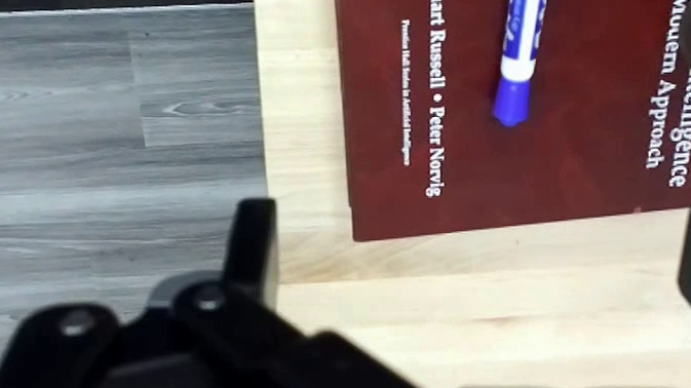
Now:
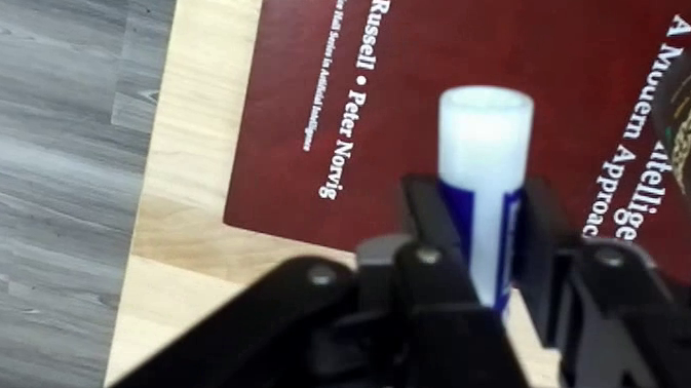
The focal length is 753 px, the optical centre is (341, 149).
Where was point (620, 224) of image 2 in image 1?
[677, 140]
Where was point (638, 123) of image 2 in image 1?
[671, 59]
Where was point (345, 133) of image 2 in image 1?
[435, 142]
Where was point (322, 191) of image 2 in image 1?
[429, 191]
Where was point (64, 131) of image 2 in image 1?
[105, 167]
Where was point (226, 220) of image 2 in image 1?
[355, 238]
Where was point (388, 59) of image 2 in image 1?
[455, 74]
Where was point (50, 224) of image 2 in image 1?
[120, 253]
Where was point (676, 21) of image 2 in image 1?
out of view
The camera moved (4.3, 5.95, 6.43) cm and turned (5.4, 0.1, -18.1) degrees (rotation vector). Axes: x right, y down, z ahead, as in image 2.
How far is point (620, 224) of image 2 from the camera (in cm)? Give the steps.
In image 1: (677, 140)
Lens distortion: small
Corrected for the turn = (677, 140) rotated by (-5.4, -0.1, 18.1) degrees = (654, 316)
Disparity in y = 316 − 224 = 92 px
Pixels from centre = 316 − 149 = 167 px
Depth = (focal length × move down − pixels from centre × move ahead) / disparity = (753 × 5.95 − 167 × 6.43) / 92 = (4480.35 − 1073.81) / 92 = 3406.54 / 92 = 37.0 cm
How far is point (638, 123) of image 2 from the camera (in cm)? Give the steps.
In image 1: (671, 59)
Lens distortion: small
Corrected for the turn = (671, 59) rotated by (-5.4, -0.1, 18.1) degrees = (670, 236)
Disparity in y = 236 − 123 = 113 px
Pixels from centre = 236 − 149 = 87 px
Depth = (focal length × move down − pixels from centre × move ahead) / disparity = (753 × 5.95 − 87 × 6.43) / 113 = (4480.35 − 559.41) / 113 = 3920.94 / 113 = 34.7 cm
